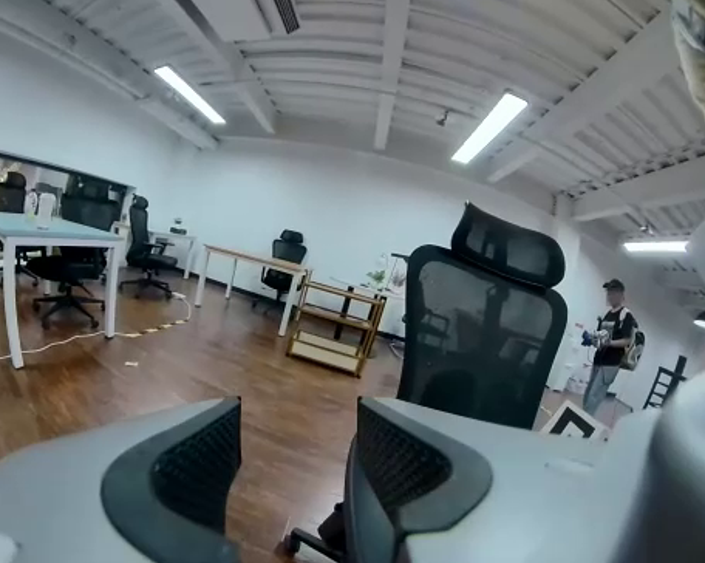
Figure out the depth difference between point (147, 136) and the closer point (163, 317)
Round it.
0.8 meters
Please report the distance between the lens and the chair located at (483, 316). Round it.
0.5 meters
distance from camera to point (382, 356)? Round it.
2.7 meters
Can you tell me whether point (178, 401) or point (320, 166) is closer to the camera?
Point (178, 401)
